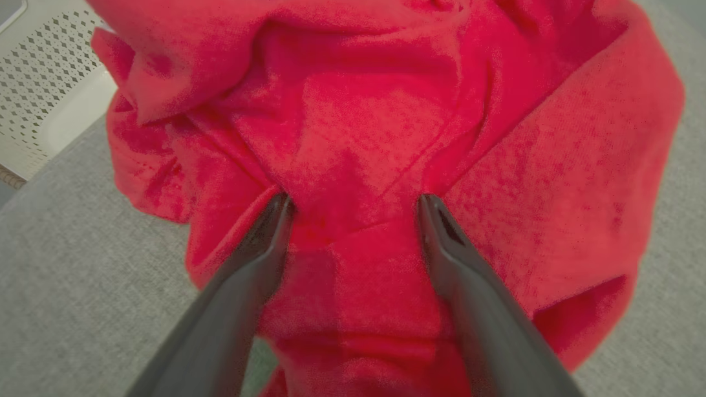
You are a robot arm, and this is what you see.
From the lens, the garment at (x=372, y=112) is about 11.2 cm away.
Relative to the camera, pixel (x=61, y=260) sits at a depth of 10.2 cm.
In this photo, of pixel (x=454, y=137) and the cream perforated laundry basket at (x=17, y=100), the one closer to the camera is pixel (x=454, y=137).
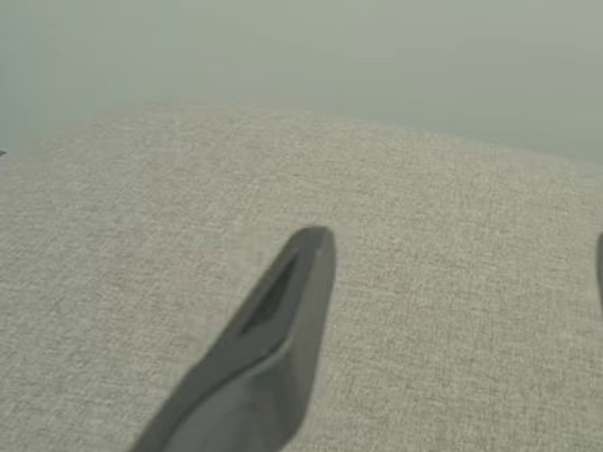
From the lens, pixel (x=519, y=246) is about 30.1 cm away.
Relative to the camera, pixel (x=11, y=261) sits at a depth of 30.8 cm.
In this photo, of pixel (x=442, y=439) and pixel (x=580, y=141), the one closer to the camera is pixel (x=442, y=439).
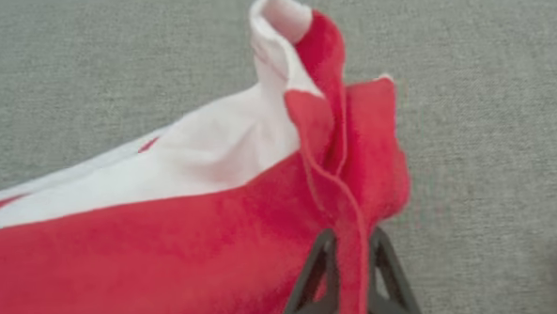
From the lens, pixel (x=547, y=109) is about 18.0 cm away.
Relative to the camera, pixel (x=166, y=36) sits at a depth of 22.1 cm.
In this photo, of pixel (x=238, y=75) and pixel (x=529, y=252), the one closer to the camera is pixel (x=529, y=252).
